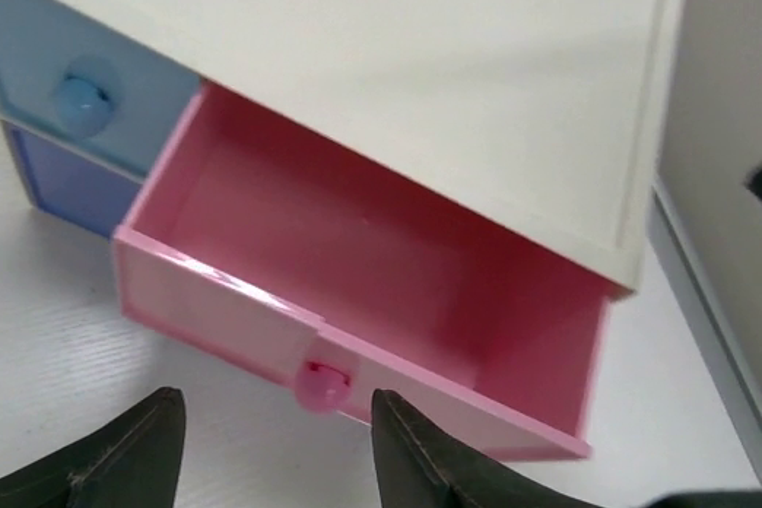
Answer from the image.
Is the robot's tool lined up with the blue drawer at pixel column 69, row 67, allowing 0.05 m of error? No.
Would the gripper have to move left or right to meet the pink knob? Right.
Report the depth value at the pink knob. Approximately 0.187 m.
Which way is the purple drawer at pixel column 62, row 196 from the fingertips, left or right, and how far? Left by 0.108 m.
